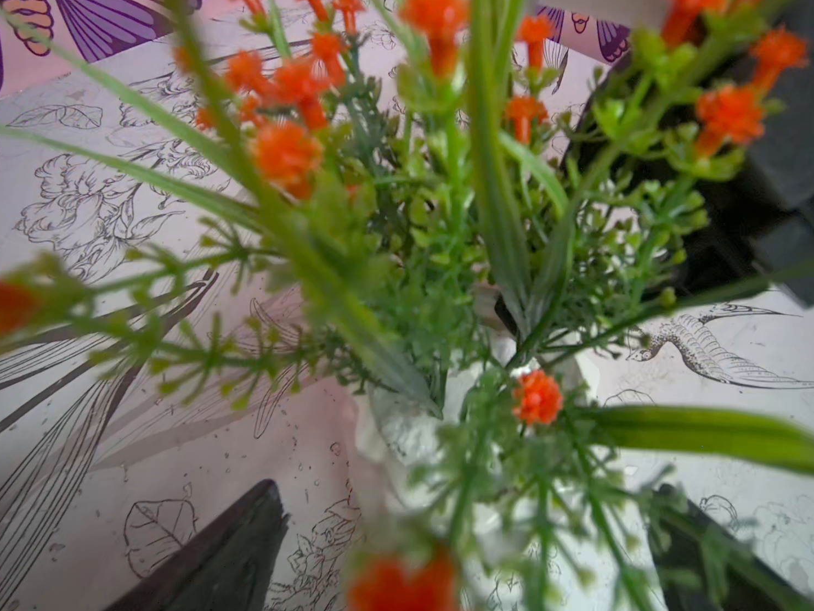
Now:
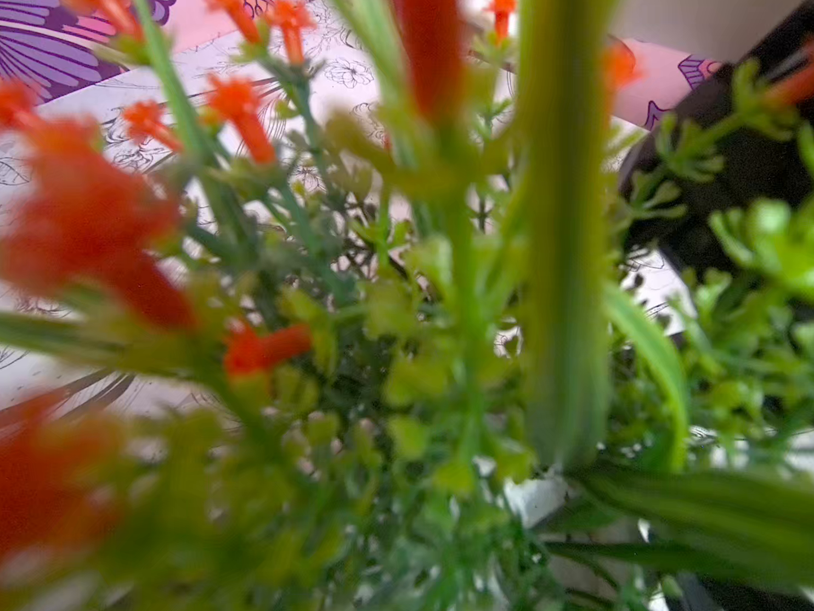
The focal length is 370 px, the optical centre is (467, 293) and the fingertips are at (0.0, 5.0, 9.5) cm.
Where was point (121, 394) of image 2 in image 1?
[190, 312]
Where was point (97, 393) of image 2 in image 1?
[170, 310]
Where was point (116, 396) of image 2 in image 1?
[186, 313]
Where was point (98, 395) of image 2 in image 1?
[171, 311]
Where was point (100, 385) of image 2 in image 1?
[166, 307]
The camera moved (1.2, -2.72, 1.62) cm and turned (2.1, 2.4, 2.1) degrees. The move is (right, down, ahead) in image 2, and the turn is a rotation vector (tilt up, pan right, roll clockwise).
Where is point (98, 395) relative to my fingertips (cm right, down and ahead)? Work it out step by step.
In image 1: (171, 311)
Lens distortion: small, but non-square pixels can throw off triangulation
Estimated depth ≈ 20.2 cm
Right of the camera ≈ -20.2 cm
Down from the camera ≈ 5.3 cm
From the fingertips = (right, down, depth) − fingertips = (-20.2, 5.3, 20.2) − (0.0, 5.0, 9.5) = (-20.2, 0.3, 10.7) cm
Between the fingers? no
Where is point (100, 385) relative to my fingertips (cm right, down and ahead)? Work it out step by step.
In image 1: (166, 307)
Lens distortion: small
Without the rotation = (166, 307) rotated by (-2.1, -2.4, -2.1) degrees = (139, 333)
Parallax in y = 333 − 385 = -52 px
Pixels from centre = 333 − 293 = 40 px
Depth = (focal length × move down − pixels from centre × move ahead) ÷ parallax = (370 × (-2.72) − 40 × 1.62) ÷ (-52) = (-1006.4 − 64.8) ÷ (-52) = -1071.2 ÷ (-52) = 20.6 cm
Right of the camera ≈ -20.5 cm
Down from the camera ≈ 4.8 cm
From the fingertips = (right, down, depth) − fingertips = (-20.5, 4.8, 20.6) − (0.0, 5.0, 9.5) = (-20.5, -0.2, 11.1) cm
Between the fingers? no
